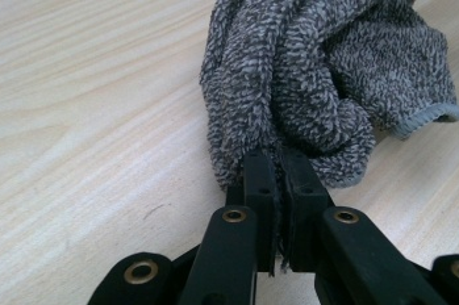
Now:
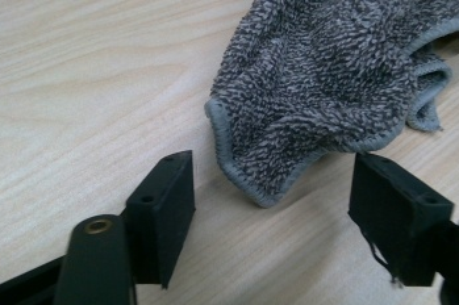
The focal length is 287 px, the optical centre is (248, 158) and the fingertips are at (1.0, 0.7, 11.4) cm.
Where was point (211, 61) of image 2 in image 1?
[96, 116]
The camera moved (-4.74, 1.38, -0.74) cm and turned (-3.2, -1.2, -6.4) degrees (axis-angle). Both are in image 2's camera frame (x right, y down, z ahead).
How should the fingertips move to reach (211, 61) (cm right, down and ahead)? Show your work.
Match in image 1: (96, 116)
Lens distortion: small
With the camera's turn undone = (96, 116) rotated by (3.2, 1.2, 6.4) degrees = (108, 84)
Shift in x = 108 − 211 = -103 px
Pixels from centre = 108 − 248 = -140 px
Depth = (focal length × move right − pixels from centre × move ahead) ÷ shift = (287 × (-4.74) − (-140) × (-0.74)) ÷ (-103) = (-1360.38 − 103.6) ÷ (-103) = -1463.98 ÷ (-103) = 14.2 cm
Right of the camera = (x − centre x) × depth ÷ focal length = (211 − 248) × 14.2 ÷ 287 = -1.8 cm
Down from the camera = (y − centre y) × depth ÷ focal length = (61 − 158) × 14.2 ÷ 287 = -4.8 cm
Offset = (right, down, depth) − fingertips = (-1.8, -4.8, 14.2) − (1.0, 0.7, 11.4) = (-2.8, -5.5, 2.8) cm
Between the fingers? no
